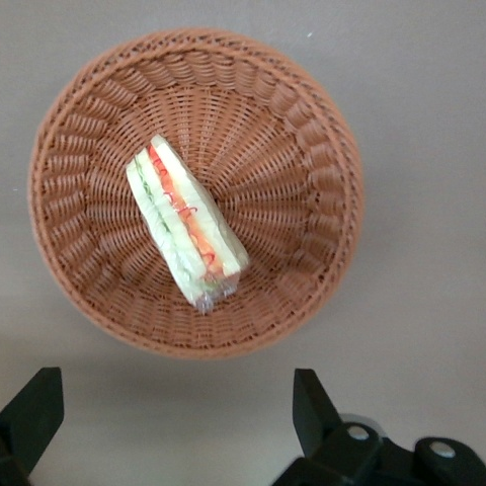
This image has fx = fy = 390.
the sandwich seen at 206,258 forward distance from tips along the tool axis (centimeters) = 13
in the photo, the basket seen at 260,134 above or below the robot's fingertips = above
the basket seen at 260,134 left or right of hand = right
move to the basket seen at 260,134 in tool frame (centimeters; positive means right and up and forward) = +6, +12, +22
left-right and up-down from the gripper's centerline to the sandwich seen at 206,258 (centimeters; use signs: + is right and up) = +1, +2
